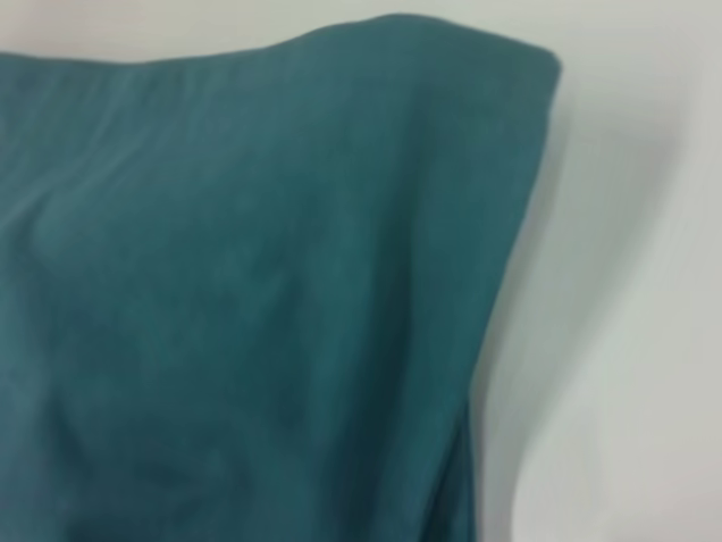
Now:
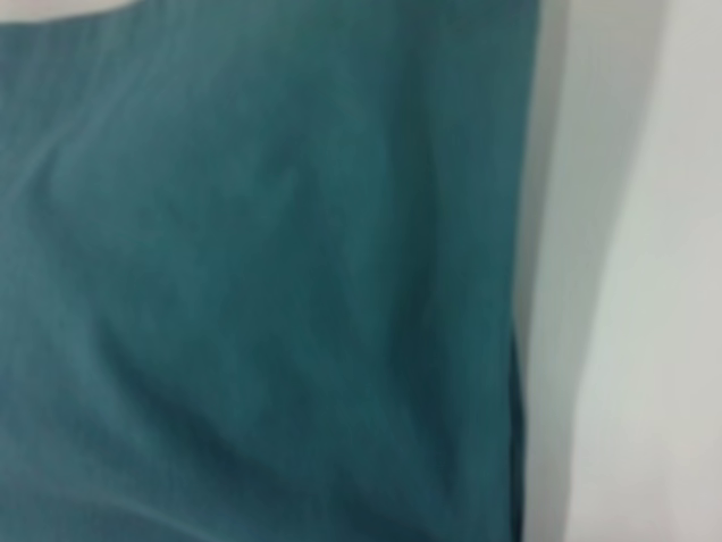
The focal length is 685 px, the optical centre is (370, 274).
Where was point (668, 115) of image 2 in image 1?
[641, 270]
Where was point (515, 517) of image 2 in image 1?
out of view
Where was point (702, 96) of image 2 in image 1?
[672, 258]
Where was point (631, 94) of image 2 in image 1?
[611, 246]
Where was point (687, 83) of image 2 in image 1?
[661, 245]
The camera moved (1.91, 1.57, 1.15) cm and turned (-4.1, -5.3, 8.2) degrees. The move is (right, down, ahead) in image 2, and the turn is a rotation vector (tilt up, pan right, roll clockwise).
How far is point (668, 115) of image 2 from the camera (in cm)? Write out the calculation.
In image 1: (641, 270)
Lens distortion: small
With the camera's turn undone = (641, 270) rotated by (4.1, 5.3, -8.2) degrees = (712, 175)
Disparity in y = 175 - 115 = 60 px
Pixels from centre = 175 - 274 = -99 px
Depth = (focal length * move down - pixels from centre * move ahead) / disparity = (685 * 1.57 - (-99) * 1.15) / 60 = (1075.45 - (-113.85)) / 60 = 1189.3 / 60 = 19.8 cm
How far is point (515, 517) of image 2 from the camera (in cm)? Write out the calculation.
In image 1: out of view, so can't triangulate
Depth: about 19.0 cm
